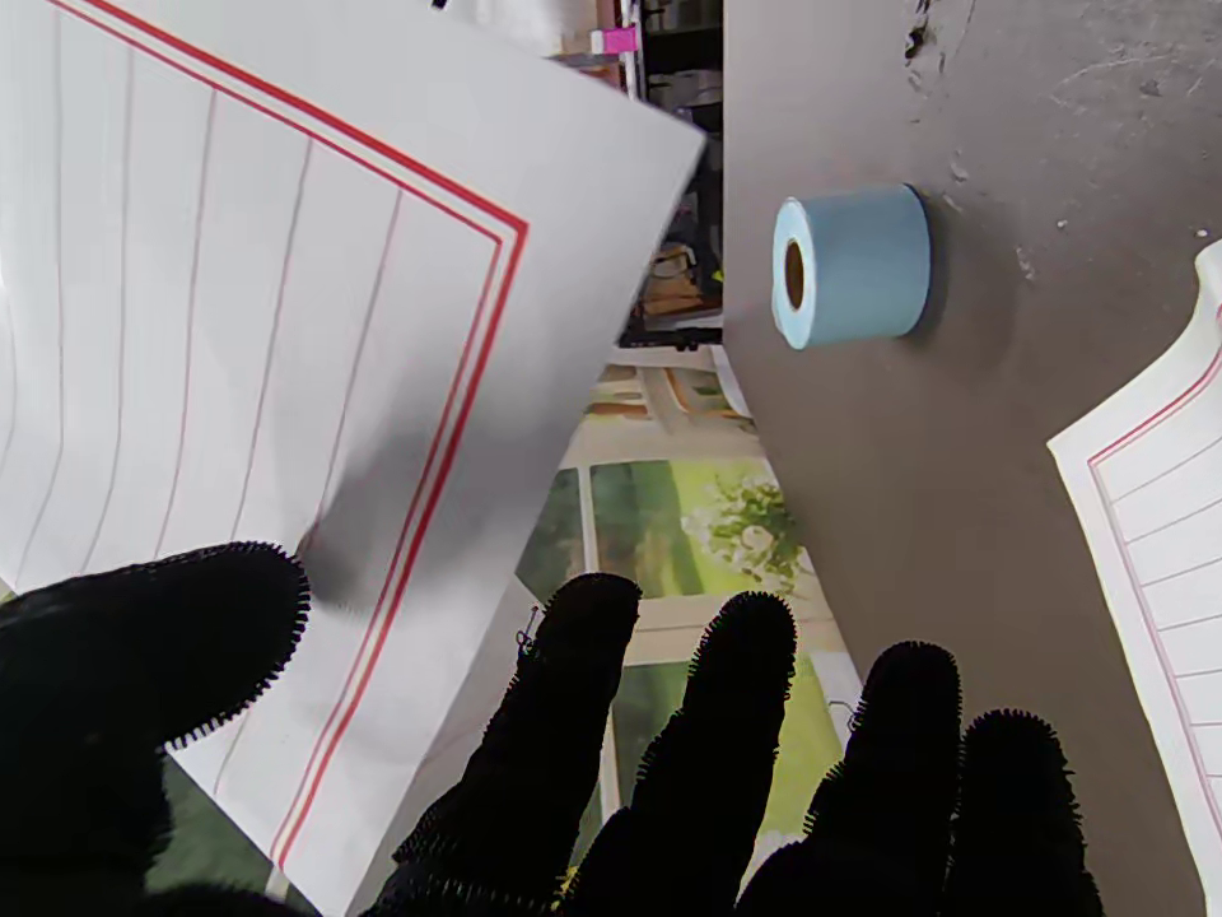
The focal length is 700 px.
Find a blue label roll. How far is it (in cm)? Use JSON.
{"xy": [849, 268], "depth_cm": 37.0}
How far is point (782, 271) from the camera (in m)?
0.42
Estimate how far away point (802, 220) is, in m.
0.38
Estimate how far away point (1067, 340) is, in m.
0.27
